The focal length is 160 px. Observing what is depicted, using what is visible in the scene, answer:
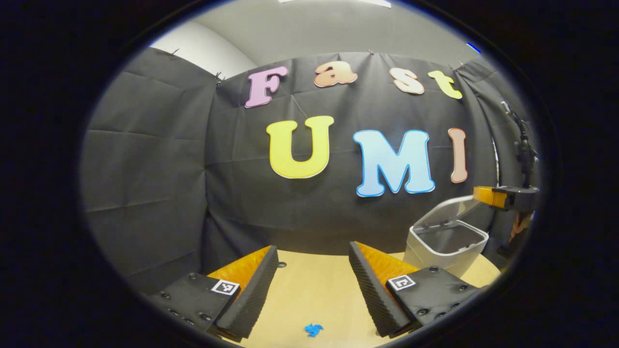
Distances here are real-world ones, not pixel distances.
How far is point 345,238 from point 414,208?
0.369 m

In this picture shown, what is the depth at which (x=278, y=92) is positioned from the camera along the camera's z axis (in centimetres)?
78.3

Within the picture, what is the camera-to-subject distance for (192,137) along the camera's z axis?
2.525 ft

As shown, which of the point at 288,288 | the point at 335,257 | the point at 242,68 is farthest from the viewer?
the point at 242,68

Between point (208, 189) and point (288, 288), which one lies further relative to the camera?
point (208, 189)

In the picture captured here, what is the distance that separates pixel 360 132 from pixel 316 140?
20.6cm

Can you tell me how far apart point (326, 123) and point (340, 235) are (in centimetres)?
61.2

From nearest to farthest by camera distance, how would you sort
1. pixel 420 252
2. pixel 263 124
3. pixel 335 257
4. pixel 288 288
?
pixel 420 252 < pixel 288 288 < pixel 335 257 < pixel 263 124

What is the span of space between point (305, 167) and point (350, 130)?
0.292 meters

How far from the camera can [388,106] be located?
622mm

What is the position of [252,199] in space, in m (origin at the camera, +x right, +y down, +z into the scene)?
(-0.299, 0.133, 0.782)

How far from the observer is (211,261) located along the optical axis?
734mm

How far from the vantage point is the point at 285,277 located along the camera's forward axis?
533mm

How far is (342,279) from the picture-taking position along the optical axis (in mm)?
500

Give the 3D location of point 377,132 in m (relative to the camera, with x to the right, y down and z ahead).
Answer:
(0.314, -0.235, 0.624)

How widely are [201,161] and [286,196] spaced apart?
654 millimetres

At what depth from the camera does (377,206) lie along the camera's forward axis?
63.5cm

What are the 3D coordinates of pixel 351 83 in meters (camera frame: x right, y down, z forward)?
(0.236, -0.586, 0.675)

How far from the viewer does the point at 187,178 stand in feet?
2.398

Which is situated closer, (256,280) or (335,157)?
(256,280)

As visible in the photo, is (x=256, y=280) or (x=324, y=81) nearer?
(x=256, y=280)

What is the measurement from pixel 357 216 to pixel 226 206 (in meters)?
0.733

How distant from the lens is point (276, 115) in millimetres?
774
